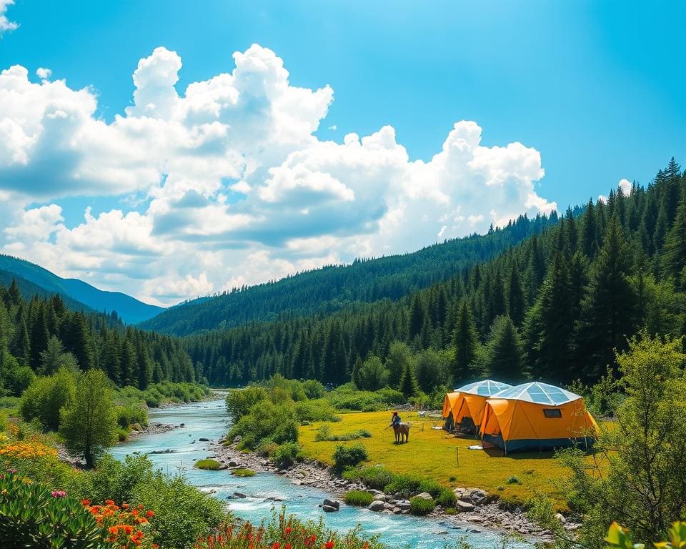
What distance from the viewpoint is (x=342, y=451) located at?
3272 cm

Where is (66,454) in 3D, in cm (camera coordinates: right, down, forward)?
(-2136, 1386, 3878)

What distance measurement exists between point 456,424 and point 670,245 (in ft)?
153

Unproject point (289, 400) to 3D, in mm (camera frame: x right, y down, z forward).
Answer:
(-6354, 15053, 60000)

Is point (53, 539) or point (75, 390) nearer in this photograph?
point (53, 539)

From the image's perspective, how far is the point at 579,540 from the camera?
10734 mm

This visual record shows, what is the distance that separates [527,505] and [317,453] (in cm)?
1820

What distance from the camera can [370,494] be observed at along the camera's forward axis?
87.9 feet

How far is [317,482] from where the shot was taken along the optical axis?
103 feet

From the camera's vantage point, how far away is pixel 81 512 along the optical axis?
8055mm

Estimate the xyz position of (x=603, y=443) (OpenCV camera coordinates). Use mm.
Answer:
(5647, 3664, 10898)

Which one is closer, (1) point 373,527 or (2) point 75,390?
(1) point 373,527

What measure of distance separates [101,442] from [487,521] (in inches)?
1040

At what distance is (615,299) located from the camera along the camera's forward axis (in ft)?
163

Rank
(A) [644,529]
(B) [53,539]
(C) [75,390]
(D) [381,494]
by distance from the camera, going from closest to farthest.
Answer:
1. (B) [53,539]
2. (A) [644,529]
3. (D) [381,494]
4. (C) [75,390]

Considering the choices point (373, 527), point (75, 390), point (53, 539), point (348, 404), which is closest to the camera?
point (53, 539)

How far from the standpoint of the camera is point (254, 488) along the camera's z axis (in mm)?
29844

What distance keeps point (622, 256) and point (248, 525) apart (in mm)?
50867

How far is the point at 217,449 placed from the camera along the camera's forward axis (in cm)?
4481

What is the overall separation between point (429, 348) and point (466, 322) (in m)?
12.5

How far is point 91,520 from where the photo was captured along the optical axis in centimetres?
781

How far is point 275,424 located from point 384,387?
112 feet
